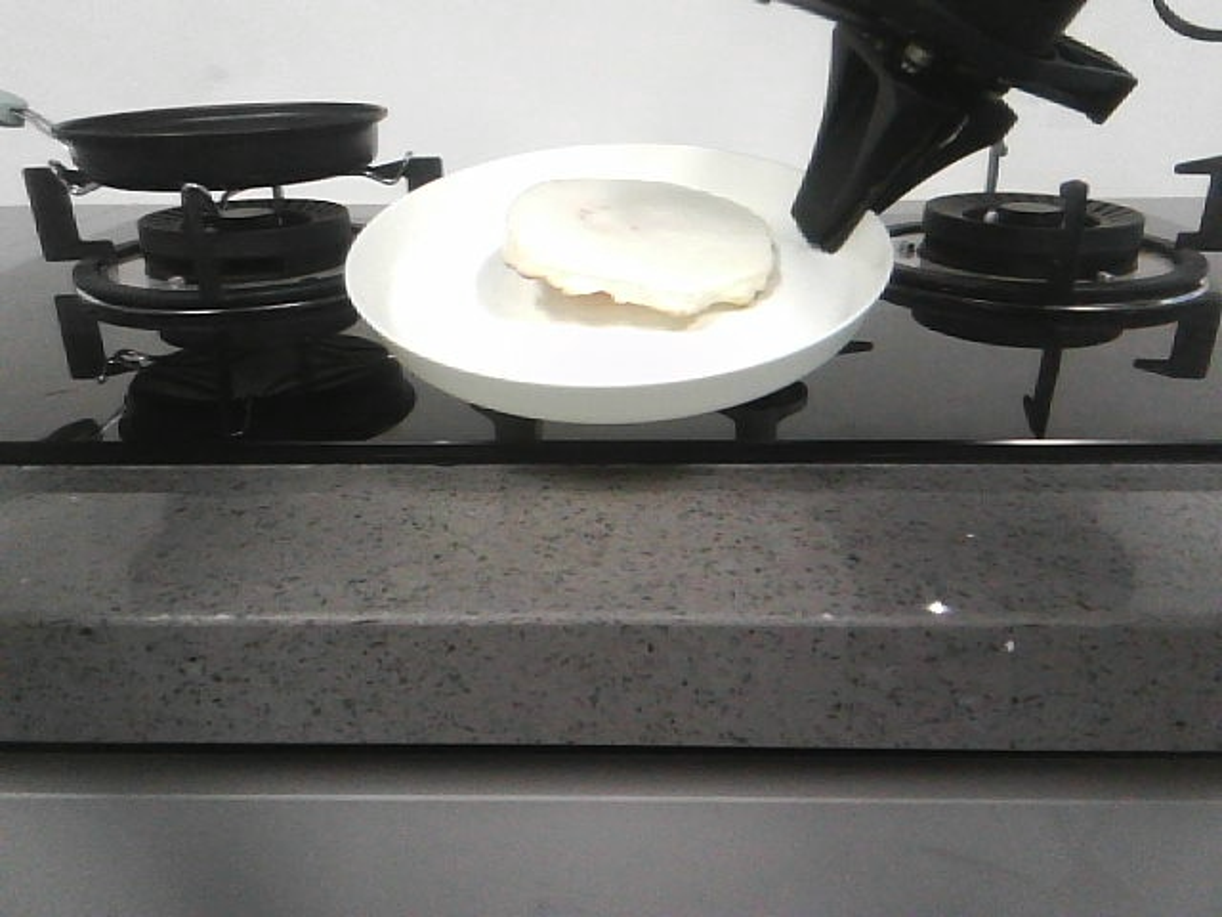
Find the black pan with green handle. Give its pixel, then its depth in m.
(189, 146), 0.429 m
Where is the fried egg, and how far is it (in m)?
(676, 235), 0.536 m
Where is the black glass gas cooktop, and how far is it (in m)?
(1037, 323), 0.440 m
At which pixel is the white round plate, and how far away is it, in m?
(617, 283), 0.297 m
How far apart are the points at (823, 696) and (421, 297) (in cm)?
19.4
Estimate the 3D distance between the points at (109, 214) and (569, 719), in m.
0.742
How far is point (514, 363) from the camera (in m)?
0.296
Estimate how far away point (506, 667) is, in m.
0.237
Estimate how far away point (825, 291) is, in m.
0.326
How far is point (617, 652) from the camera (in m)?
0.235
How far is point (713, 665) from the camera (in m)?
0.235
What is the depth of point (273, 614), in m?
0.234
